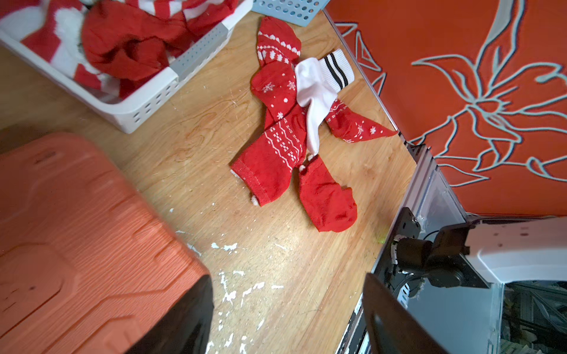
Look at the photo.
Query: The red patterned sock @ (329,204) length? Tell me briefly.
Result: Maybe 0.132 m.
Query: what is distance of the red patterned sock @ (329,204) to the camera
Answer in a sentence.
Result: I'd estimate 0.336 m.
